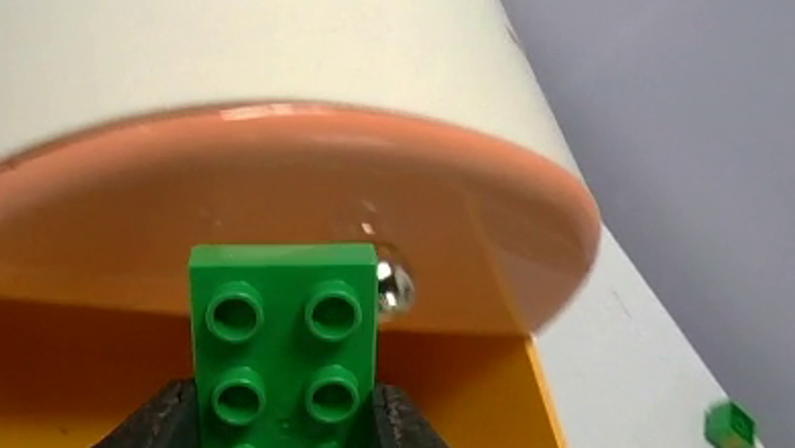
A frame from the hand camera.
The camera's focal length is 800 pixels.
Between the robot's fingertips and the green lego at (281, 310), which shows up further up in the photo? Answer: The green lego at (281, 310).
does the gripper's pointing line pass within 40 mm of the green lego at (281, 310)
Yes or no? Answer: Yes.
